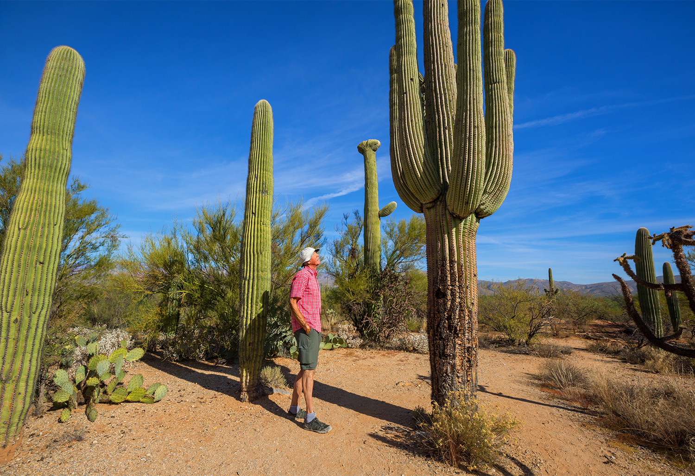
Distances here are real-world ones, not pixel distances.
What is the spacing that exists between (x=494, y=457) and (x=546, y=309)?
7622 mm

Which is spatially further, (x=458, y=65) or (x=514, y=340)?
(x=514, y=340)

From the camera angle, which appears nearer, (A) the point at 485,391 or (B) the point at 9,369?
(B) the point at 9,369

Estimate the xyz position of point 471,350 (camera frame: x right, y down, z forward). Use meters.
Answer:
(1.41, 1.28, 3.69)

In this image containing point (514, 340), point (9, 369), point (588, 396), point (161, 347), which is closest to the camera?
point (9, 369)

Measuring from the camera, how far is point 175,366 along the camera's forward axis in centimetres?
672

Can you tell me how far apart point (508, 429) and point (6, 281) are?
5351mm

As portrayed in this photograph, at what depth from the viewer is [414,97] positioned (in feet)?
14.5

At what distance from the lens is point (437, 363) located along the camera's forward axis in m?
3.78

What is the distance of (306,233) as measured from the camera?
9383 mm

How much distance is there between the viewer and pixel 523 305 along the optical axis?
416 inches

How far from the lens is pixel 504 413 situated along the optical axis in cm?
395

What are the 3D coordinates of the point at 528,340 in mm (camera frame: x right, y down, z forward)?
(5446, 3081, 9727)

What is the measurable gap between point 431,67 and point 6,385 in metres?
6.03

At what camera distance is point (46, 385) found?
475 cm

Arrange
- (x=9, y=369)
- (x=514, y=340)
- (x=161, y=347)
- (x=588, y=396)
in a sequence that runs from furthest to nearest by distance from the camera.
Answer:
1. (x=514, y=340)
2. (x=161, y=347)
3. (x=588, y=396)
4. (x=9, y=369)

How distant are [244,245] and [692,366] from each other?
30.0 ft

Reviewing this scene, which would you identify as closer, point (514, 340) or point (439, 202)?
point (439, 202)

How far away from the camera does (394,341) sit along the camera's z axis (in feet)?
30.8

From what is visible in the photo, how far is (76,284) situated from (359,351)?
694cm

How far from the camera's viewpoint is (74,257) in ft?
25.0

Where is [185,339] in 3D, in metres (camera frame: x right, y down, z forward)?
(-3.52, 2.21, 7.03)

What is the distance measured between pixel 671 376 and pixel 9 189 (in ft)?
43.9
